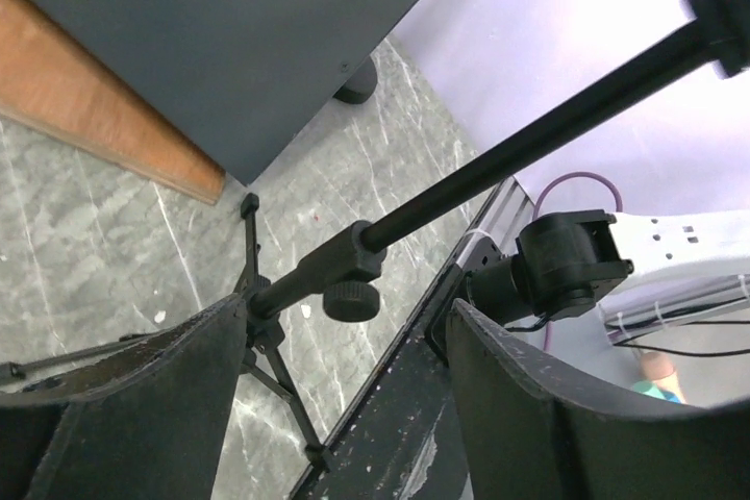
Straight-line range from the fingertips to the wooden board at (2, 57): 10 in.
